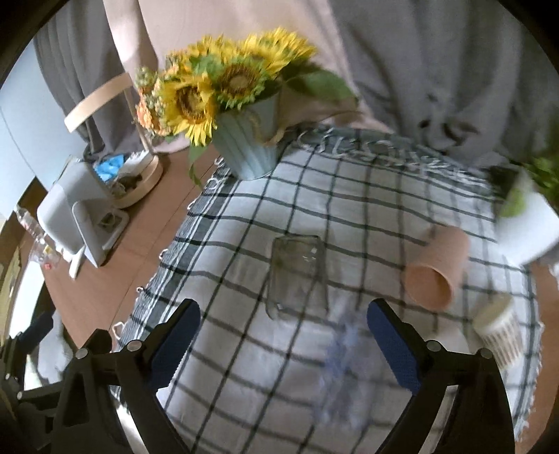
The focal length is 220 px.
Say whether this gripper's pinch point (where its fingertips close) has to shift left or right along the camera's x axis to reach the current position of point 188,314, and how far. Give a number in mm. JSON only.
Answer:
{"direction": "left", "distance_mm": 47}

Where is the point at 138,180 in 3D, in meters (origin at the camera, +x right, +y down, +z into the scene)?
(-0.347, -0.145, 0.419)

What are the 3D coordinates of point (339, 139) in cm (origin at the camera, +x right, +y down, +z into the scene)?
(11.4, -20.3, 38.9)

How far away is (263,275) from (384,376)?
20.2 cm

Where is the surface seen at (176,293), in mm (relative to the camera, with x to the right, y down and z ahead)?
(-155, 78, 281)

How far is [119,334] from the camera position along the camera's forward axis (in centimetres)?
25.2

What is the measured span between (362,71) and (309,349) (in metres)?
0.479

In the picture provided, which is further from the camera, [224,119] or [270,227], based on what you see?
[270,227]

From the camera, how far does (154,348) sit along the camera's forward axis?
6.5 centimetres

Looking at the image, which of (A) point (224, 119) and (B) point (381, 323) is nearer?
(B) point (381, 323)

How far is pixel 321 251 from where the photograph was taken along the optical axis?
0.292 metres

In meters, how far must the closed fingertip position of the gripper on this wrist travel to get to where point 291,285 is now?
0.143

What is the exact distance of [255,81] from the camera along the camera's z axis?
18.7cm

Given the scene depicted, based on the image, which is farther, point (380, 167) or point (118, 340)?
point (380, 167)

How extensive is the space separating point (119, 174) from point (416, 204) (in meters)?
0.678

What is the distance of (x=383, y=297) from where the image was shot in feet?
0.802

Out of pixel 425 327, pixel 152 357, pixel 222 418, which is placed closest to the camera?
pixel 152 357

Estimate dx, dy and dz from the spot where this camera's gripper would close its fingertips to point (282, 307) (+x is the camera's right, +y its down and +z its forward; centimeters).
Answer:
(-0.1, 4.6, 12.6)

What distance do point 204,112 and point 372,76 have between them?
1.088 feet

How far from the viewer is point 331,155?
0.410 m

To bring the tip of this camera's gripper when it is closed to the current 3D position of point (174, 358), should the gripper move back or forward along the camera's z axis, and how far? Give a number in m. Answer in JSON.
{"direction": "back", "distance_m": 0.054}

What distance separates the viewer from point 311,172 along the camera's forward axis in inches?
15.12

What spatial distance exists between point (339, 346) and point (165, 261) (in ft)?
0.950

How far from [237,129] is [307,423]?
393 millimetres

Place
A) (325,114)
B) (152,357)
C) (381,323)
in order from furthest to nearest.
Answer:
(325,114)
(381,323)
(152,357)

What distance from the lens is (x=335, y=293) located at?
0.258m

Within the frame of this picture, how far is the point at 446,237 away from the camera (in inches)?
8.54
